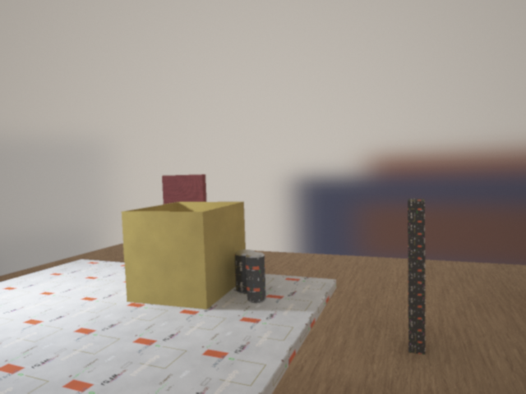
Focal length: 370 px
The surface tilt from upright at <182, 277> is 0°.
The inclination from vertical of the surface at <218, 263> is 0°.
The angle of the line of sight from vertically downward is 86°.
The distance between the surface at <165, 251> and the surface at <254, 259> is 0.246 m.
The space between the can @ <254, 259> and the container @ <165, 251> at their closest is 0.081 m.
